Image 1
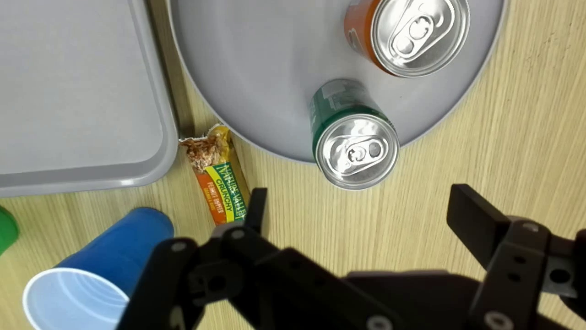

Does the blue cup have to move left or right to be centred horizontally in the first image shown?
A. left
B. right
B.

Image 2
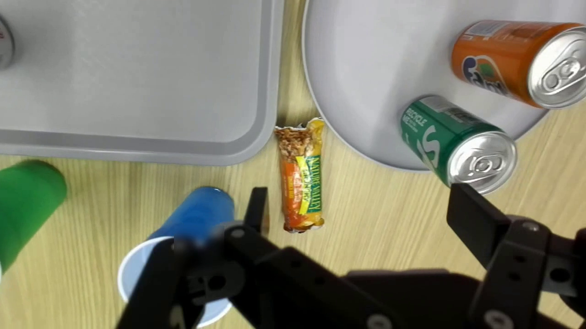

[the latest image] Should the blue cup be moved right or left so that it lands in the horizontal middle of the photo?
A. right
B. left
A.

